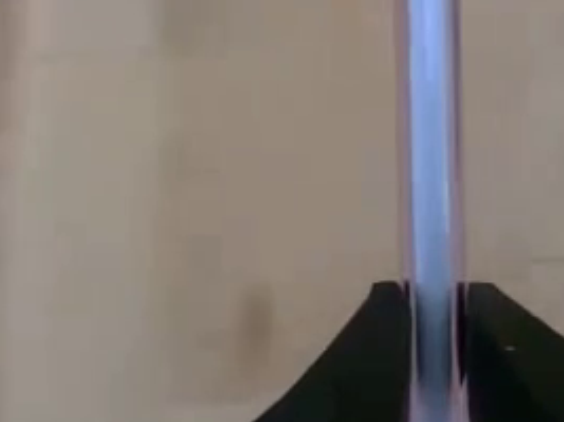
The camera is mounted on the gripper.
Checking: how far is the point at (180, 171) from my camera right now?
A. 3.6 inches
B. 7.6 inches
B

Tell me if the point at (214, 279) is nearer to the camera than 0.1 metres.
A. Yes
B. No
B

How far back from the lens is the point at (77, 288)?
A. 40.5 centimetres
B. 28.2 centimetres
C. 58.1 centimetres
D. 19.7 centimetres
D

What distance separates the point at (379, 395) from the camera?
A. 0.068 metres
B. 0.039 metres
A

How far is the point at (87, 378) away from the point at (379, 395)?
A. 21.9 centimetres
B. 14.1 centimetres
B

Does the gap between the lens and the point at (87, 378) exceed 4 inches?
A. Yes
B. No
A

